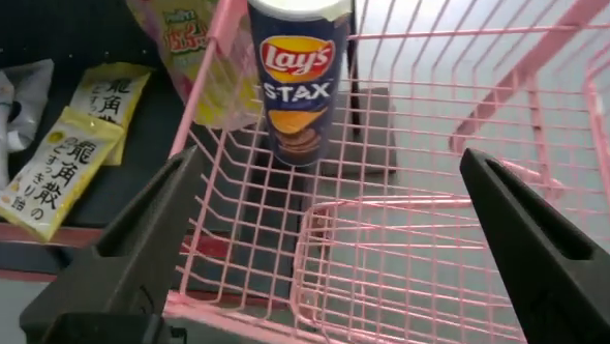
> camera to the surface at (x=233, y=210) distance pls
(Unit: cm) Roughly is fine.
47 cm.
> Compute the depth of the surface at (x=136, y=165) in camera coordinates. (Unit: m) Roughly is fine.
0.52 m.
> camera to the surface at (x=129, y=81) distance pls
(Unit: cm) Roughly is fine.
57 cm.
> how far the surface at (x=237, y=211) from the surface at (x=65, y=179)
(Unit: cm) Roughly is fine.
27 cm.
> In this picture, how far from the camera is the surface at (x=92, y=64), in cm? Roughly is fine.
61 cm.
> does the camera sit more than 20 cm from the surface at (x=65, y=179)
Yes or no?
Yes.
